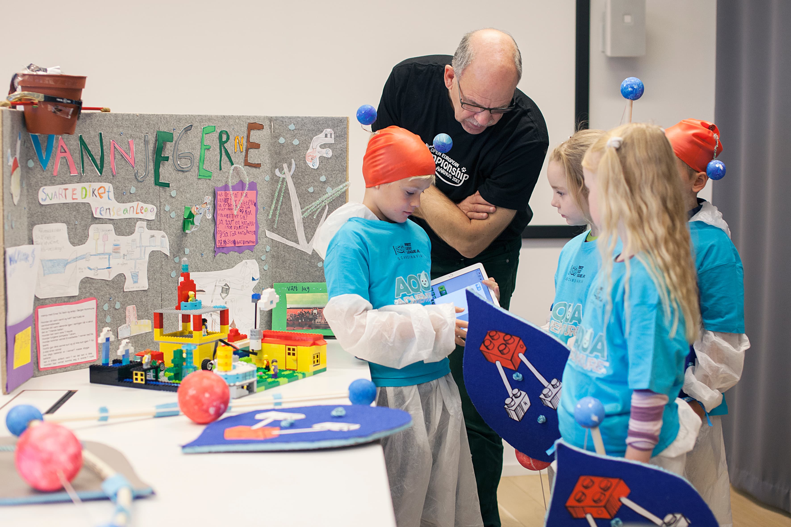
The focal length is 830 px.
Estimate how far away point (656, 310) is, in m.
1.53
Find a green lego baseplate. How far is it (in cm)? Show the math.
Pixel: (267, 376)
Endpoints: (166, 376), (326, 370)
Apparent size = √((326 - 166)² + (376 - 370)²) = 160 px
Real size ≈ 36.4 cm
Depth = focal length × real size / apparent size = 830 × 36.4 / 160 = 188.8 cm
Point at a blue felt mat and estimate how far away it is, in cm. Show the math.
Pixel: (300, 430)
Endpoints: (181, 447), (410, 419)
Apparent size = √((410 - 181)² + (447 - 419)²) = 231 px
Real size ≈ 41.9 cm
Depth = focal length × real size / apparent size = 830 × 41.9 / 231 = 150.5 cm
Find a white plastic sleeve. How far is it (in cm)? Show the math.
Pixel: (392, 331)
Endpoints: (327, 322), (452, 339)
Apparent size = √((452 - 327)² + (339 - 322)²) = 126 px
Real size ≈ 28.8 cm
Depth = focal length × real size / apparent size = 830 × 28.8 / 126 = 189.7 cm
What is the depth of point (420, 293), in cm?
203.8
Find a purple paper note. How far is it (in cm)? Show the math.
Pixel: (9, 354)
Endpoints: (9, 393), (19, 322)
Apparent size = √((19 - 9)² + (393 - 322)²) = 72 px
Real size ≈ 16.0 cm
Depth = focal length × real size / apparent size = 830 × 16.0 / 72 = 184.4 cm
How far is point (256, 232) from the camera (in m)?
2.32
